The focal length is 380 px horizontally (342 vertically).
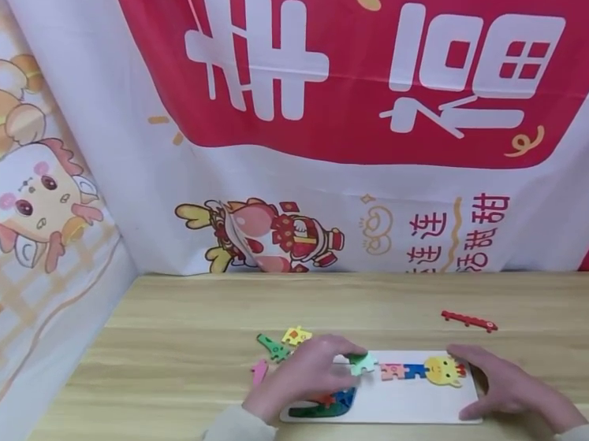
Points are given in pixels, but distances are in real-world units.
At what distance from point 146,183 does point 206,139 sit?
17.4 centimetres

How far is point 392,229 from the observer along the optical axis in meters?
0.71

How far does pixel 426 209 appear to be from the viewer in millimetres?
670

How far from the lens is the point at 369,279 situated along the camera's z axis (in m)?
0.80

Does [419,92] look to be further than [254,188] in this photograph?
No

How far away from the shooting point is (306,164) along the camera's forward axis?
2.104 ft

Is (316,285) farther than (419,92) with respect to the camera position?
Yes

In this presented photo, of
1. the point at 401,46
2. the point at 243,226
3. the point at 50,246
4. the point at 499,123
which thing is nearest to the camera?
the point at 401,46

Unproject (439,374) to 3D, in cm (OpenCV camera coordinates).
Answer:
(23.5, 27.9, 59.3)

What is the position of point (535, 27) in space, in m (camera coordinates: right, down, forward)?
(0.310, -0.279, 0.448)

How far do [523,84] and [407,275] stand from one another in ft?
1.52

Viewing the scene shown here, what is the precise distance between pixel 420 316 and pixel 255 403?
0.36 meters

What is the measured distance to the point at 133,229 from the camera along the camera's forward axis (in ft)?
2.63

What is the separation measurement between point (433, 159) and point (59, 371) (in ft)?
2.40

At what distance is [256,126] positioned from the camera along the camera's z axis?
0.62 metres

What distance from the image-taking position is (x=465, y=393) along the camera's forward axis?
1.846 ft

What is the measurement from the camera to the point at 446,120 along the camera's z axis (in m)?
0.54

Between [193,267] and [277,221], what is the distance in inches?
9.50

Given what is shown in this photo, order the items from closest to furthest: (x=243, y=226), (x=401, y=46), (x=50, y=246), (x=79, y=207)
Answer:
(x=401, y=46)
(x=50, y=246)
(x=79, y=207)
(x=243, y=226)

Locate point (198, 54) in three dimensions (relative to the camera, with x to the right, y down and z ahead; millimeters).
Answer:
(-139, -271, 580)

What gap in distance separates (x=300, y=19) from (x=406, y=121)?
212 millimetres

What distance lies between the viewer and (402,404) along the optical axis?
1.856 ft

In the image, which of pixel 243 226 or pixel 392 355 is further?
pixel 243 226
